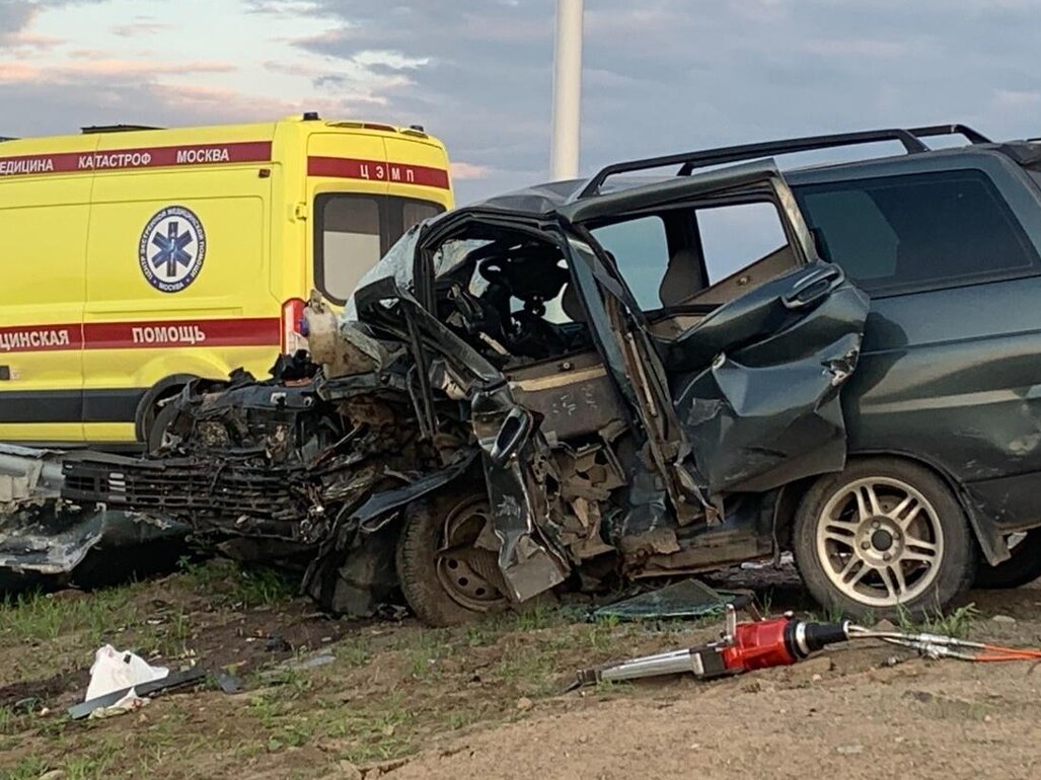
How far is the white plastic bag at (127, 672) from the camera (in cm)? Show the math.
Edge pixels: (85, 696), (169, 670)
Physical size ~ 35.4 cm
Apparent size = sqrt((169 - 85)**2 + (696 - 670)**2) = 88 px
Focal length ~ 1700 px
Distance = focal length * physical size / apparent size = 1700 * 35.4 / 88 = 683.9 cm
